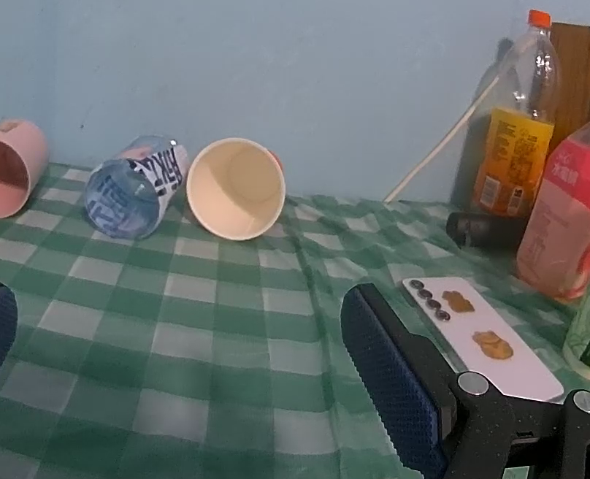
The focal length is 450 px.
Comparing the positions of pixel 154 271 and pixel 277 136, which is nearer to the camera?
pixel 154 271

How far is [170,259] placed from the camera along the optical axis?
340 millimetres

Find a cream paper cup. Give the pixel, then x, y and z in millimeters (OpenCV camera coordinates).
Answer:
[236,188], at (-57, -49, 433)

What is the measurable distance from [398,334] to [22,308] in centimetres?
23.7

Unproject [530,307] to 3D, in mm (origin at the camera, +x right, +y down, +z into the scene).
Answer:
(217, 68, 369)

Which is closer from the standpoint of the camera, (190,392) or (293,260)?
(190,392)

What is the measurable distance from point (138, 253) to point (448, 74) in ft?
1.352

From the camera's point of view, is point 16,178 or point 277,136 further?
point 277,136

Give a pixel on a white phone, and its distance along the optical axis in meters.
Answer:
(483, 337), 0.313 meters

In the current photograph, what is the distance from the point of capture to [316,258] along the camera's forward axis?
390 mm

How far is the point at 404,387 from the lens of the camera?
8.7 cm

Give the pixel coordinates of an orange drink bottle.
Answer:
(517, 125)

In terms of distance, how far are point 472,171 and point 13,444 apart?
0.570 m

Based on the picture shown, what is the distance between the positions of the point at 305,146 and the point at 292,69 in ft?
0.291

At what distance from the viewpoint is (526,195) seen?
1.599 feet

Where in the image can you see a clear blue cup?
[135, 195]

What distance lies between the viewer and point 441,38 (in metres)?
0.483

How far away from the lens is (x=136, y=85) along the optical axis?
0.443 m

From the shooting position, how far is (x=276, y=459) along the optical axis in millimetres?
198

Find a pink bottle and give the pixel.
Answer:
(577, 207)

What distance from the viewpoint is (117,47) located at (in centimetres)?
42.1

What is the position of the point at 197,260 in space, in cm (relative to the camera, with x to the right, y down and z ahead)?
(-7.5, 1.7, 34.7)
